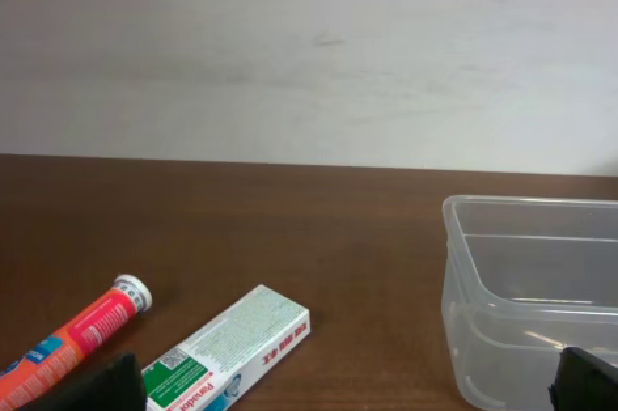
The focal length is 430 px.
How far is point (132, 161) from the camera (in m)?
0.63
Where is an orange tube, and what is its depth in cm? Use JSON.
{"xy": [47, 361], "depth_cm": 27.6}
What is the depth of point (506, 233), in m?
0.34
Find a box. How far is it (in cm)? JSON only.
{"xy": [202, 375], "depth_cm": 26.7}
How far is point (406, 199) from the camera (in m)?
0.55
